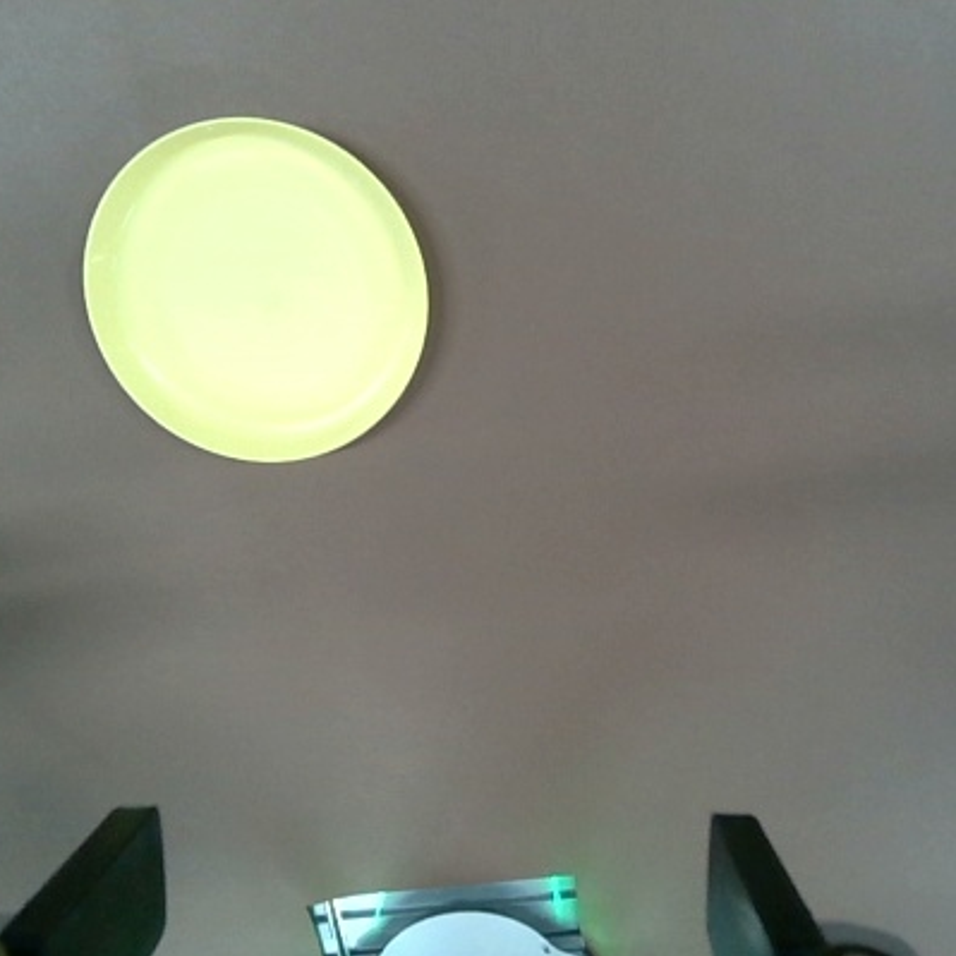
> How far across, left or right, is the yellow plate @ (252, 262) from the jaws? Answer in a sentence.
In the left-right direction, the yellow plate is displaced from the claw by 124 millimetres left.
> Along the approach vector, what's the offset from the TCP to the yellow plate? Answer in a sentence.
Only counting the approach direction, the yellow plate is forward of the fingertip plane by 360 millimetres.
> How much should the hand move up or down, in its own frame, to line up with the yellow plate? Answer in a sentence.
In the eye-in-hand camera, the up/down gap between the gripper's aim and the yellow plate is 148 millimetres up.
